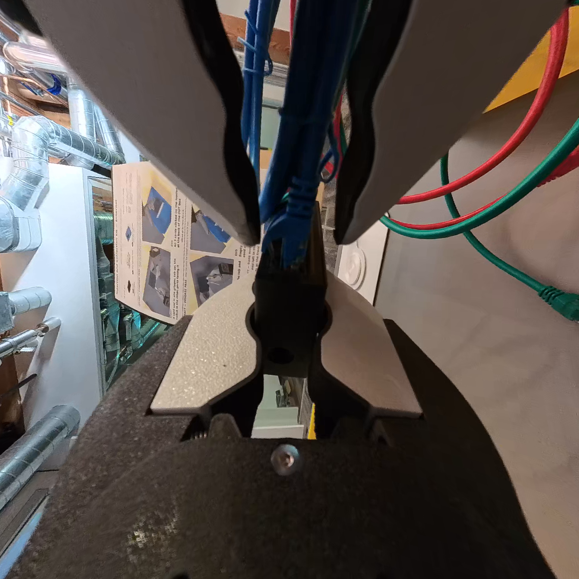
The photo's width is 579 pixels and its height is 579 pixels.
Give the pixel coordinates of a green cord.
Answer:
(501,207)

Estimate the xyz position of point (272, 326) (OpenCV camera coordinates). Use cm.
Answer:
(-0.6, 1.4, 9.1)

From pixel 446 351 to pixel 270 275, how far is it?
0.918 feet

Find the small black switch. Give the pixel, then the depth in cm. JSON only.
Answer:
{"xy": [288, 316], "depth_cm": 8.8}

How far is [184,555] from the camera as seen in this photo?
3.8 cm

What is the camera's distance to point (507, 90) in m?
0.205

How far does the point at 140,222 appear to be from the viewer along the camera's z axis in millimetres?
452

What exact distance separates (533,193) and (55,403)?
3945 mm

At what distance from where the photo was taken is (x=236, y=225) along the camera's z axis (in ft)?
0.219

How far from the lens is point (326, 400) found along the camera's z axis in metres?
0.071

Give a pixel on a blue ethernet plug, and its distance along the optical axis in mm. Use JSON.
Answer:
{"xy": [297, 225], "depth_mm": 71}

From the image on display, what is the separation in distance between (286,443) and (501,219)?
11.12 inches

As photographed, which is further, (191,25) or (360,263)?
(360,263)

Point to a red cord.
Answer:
(532, 109)

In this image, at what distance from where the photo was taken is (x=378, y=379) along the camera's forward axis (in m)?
0.071

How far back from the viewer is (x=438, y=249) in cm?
29.6

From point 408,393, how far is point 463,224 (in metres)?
0.125

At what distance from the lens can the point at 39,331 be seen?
2233 mm

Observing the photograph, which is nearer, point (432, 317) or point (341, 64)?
point (341, 64)

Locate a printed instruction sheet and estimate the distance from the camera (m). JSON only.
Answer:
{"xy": [162, 238], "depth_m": 0.433}

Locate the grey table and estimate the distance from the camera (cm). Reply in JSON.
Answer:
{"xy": [469, 360], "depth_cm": 24.8}

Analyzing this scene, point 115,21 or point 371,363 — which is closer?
point 115,21

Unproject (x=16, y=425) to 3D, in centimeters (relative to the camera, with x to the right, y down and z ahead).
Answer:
(-298.0, 148.9, 265.1)
